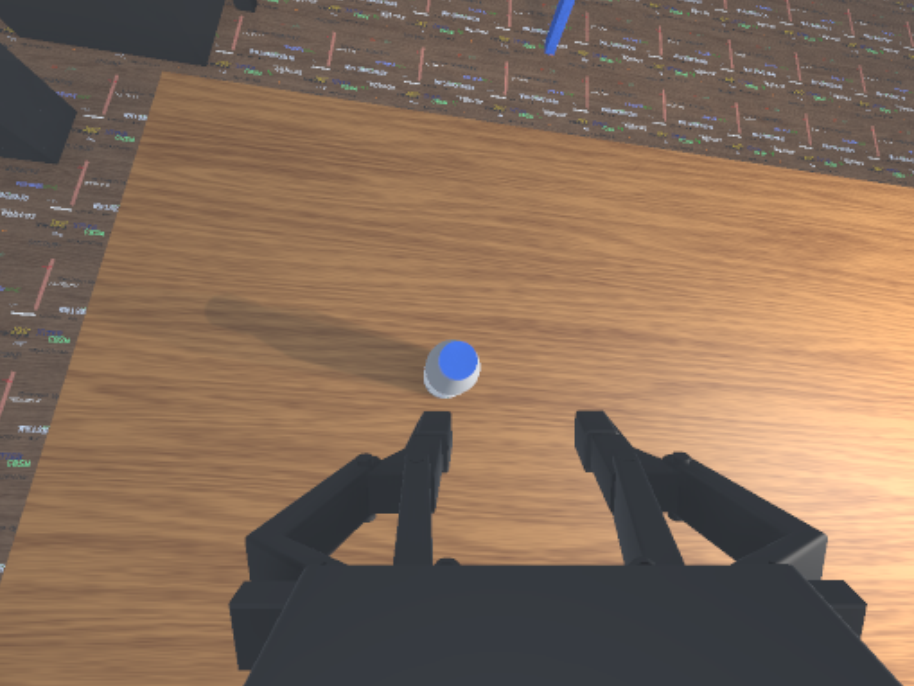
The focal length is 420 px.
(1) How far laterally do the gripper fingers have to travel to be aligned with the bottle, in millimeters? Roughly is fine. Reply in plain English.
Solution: About 34 mm left.
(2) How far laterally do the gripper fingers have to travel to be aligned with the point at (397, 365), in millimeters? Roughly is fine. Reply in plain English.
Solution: About 105 mm left.
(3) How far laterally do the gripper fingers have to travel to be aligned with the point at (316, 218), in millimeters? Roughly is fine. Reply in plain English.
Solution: About 206 mm left.
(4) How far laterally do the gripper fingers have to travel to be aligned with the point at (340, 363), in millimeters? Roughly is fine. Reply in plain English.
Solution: About 166 mm left.
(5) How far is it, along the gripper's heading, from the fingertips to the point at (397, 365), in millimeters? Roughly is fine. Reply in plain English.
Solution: Something like 300 mm.
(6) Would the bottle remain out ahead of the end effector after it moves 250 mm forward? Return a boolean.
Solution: False
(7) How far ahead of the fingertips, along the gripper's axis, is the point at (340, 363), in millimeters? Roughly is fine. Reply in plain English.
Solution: Around 292 mm forward.
